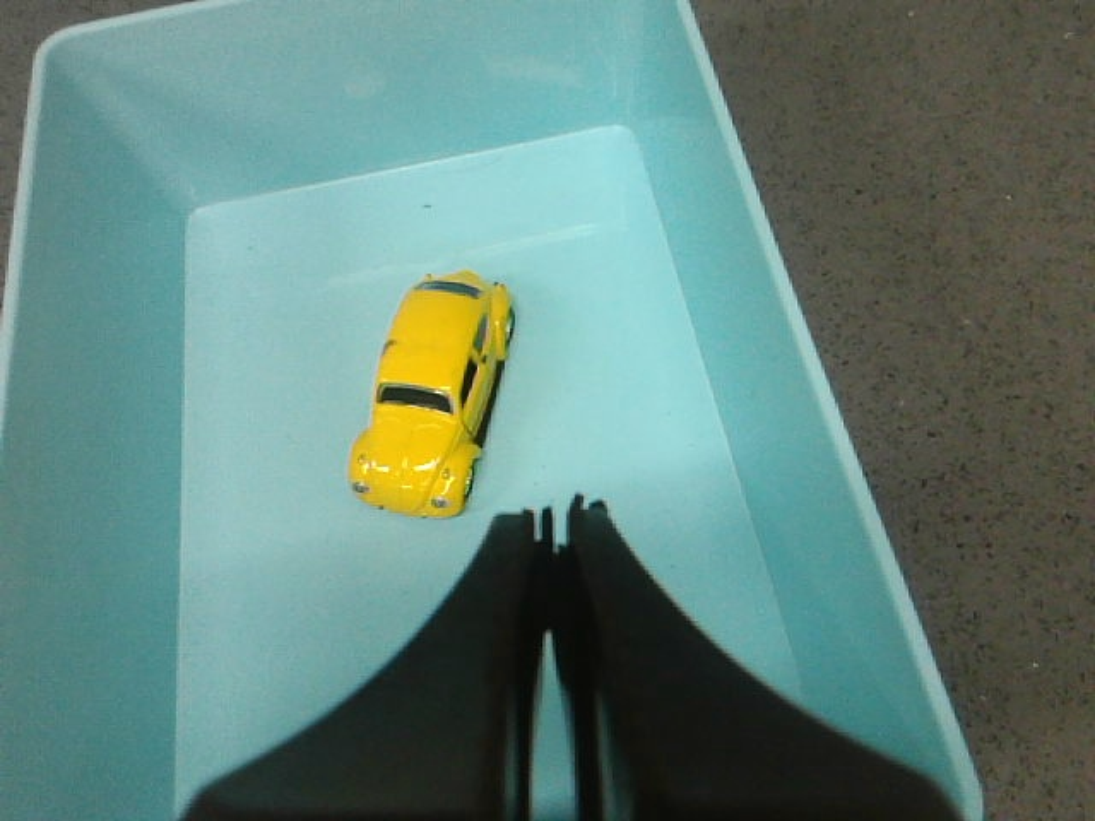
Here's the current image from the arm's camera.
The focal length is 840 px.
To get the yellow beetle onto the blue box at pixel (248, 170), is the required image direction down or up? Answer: up
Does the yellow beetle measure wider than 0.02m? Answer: yep
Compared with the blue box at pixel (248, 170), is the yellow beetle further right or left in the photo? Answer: right
